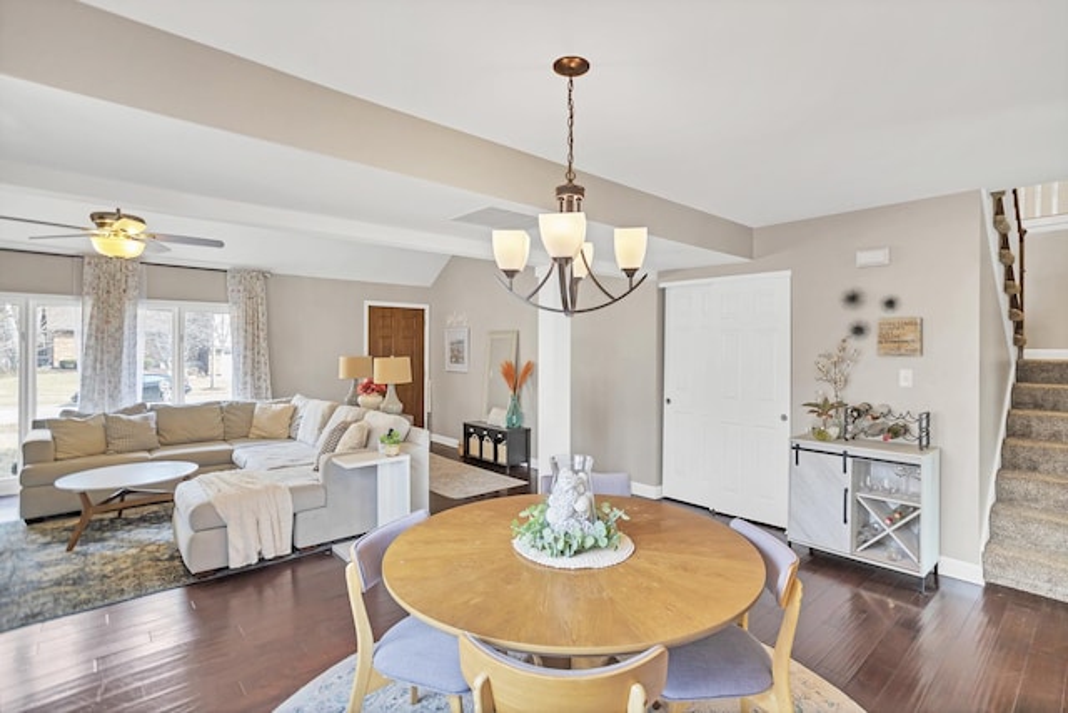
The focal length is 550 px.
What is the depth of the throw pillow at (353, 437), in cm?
432.8
